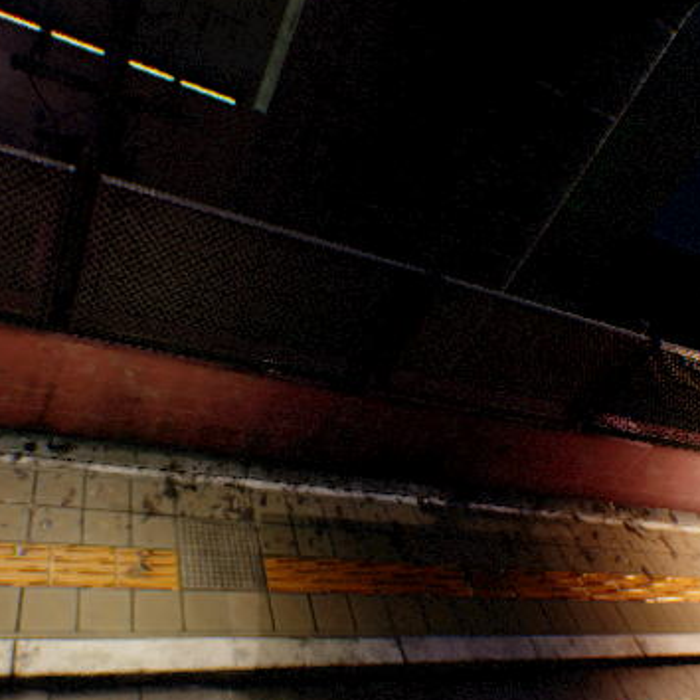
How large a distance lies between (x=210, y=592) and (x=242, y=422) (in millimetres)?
1486

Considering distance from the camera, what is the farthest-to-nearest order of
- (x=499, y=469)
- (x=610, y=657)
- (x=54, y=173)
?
(x=499, y=469) → (x=610, y=657) → (x=54, y=173)

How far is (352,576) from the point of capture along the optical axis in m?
5.16

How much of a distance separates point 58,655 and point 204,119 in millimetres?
13244

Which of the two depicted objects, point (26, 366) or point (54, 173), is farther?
point (26, 366)

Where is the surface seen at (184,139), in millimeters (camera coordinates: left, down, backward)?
(3826, -4721, -14941)

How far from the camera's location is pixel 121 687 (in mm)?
3834

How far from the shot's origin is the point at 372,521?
5.81 metres

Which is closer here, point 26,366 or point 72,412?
point 26,366

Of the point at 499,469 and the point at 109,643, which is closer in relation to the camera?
the point at 109,643

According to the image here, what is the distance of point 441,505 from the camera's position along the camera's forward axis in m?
6.44

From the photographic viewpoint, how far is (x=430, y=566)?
5.63 meters

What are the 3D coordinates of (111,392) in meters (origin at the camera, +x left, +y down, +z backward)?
(1.87, 0.35, -4.86)

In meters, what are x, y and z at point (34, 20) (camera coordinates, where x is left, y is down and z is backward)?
(5.52, -5.64, -11.47)

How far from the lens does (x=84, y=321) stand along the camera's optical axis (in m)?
4.39

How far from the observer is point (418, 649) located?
15.9 ft

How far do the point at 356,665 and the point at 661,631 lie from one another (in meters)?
3.66

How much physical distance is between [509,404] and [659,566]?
122 inches

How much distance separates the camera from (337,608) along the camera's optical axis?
4.84 meters

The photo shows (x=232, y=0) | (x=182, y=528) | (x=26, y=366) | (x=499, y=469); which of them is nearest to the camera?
(x=26, y=366)

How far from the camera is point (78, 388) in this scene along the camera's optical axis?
475 centimetres

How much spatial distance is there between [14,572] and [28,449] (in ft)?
3.61

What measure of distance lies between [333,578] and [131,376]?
2287mm
